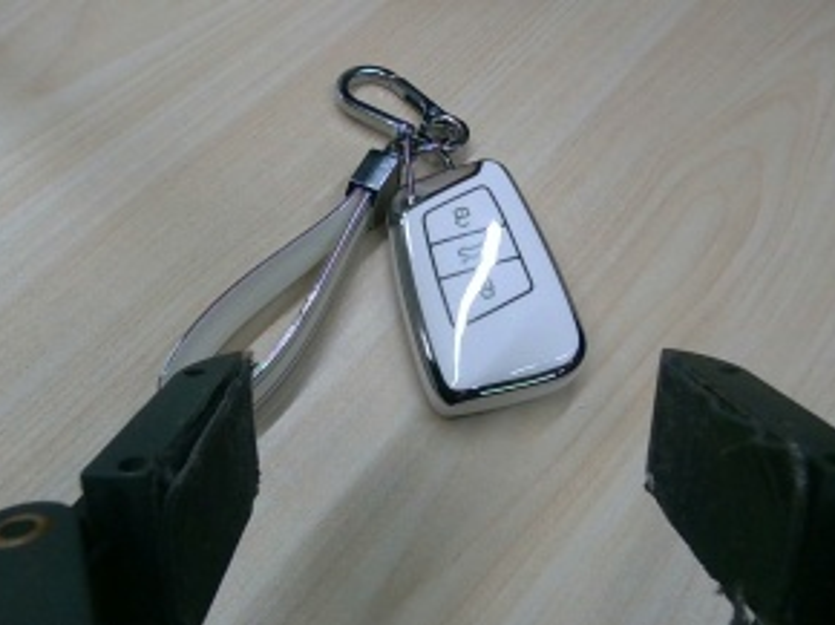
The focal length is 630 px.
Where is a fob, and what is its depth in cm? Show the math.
Position in the image: (493, 324)
Edges: (405, 312), (553, 262)
Apparent size = √((553 − 405)² + (312 − 262)²) = 156 px
Actual size ≈ 3.9 cm
Depth = focal length × actual size / apparent size = 630 × 3.9 / 156 = 15.8 cm
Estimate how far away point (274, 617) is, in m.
0.134
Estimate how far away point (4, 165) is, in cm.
18.0
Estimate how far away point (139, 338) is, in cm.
16.0
